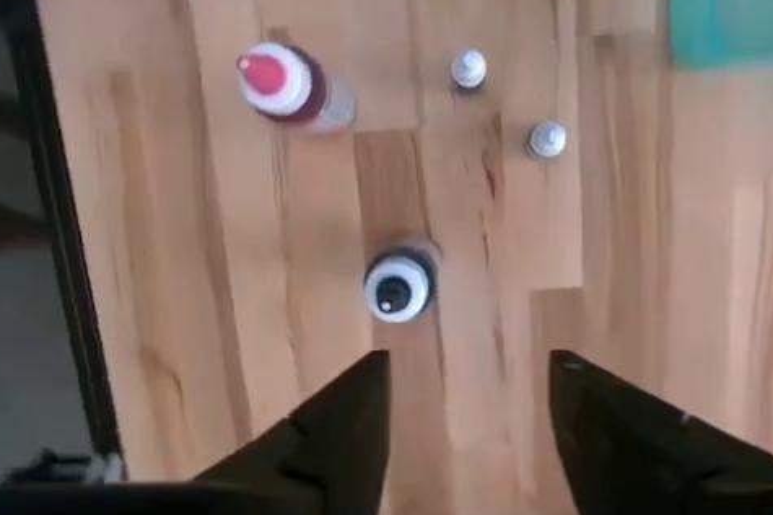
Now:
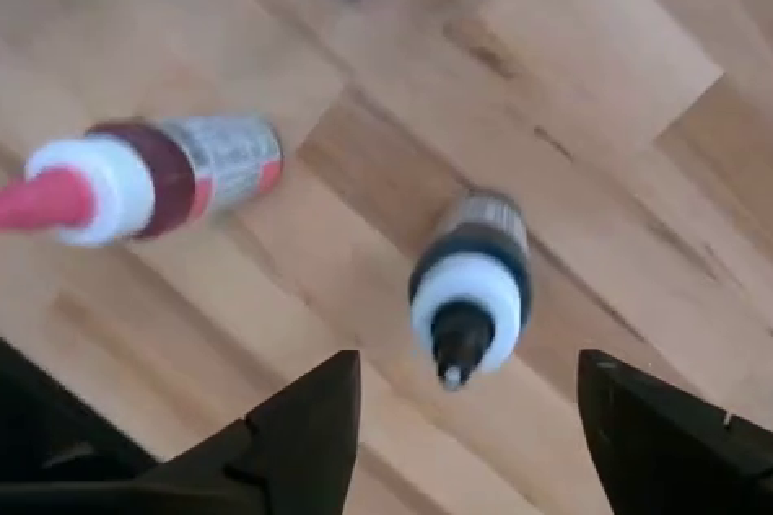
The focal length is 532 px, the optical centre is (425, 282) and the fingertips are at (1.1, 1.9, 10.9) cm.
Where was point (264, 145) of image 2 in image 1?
[346, 117]
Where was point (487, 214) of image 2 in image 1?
[432, 255]
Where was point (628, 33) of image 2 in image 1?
[559, 229]
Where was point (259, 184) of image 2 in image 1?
[327, 134]
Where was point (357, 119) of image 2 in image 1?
[402, 148]
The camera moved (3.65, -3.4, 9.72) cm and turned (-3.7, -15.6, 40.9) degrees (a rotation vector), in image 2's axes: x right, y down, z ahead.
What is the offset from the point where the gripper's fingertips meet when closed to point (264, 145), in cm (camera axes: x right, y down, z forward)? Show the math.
Same point in image 1: (346, 117)
Lens distortion: small
With the camera's turn undone = (346, 117) rotated by (3.7, 15.6, -40.9) degrees = (380, 129)
Shift in x = 380 − 264 = 116 px
Pixels from centre = 380 − 425 = -45 px
Depth = (focal length × move right − pixels from centre × move ahead) ÷ shift = (532 × 3.65 − (-45) × 9.72) ÷ 116 = (1941.8 − (-437.4)) ÷ 116 = 2379.2 ÷ 116 = 20.5 cm
Right of the camera = (x − centre x) × depth ÷ focal length = (264 − 425) × 20.5 ÷ 532 = -6.2 cm
Down from the camera = (y − centre y) × depth ÷ focal length = (145 − 282) × 20.5 ÷ 532 = -5.3 cm
Offset = (right, down, depth) − fingertips = (-6.2, -5.3, 20.5) − (1.1, 1.9, 10.9) = (-7.3, -7.2, 9.6) cm
Would closing now pinch that exact spot? no
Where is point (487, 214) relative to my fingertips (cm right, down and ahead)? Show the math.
Same point in image 1: (432, 255)
Lens distortion: small
With the camera's turn undone = (432, 255) rotated by (3.7, 15.6, -40.9) degrees = (536, 173)
Shift in x = 536 − 487 = 49 px
Pixels from centre = 536 − 425 = 111 px
Depth = (focal length × move right − pixels from centre × move ahead) ÷ shift = (532 × 3.65 − 111 × 9.72) ÷ 49 = (1941.8 − 1078.92) ÷ 49 = 862.88 ÷ 49 = 17.6 cm
Right of the camera = (x − centre x) × depth ÷ focal length = (487 − 425) × 17.6 ÷ 532 = 2.1 cm
Down from the camera = (y − centre y) × depth ÷ focal length = (214 − 282) × 17.6 ÷ 532 = -2.2 cm
Offset = (right, down, depth) − fingertips = (2.1, -2.2, 17.6) − (1.1, 1.9, 10.9) = (1.0, -4.1, 6.7) cm
Would closing now pinch that exact spot? no
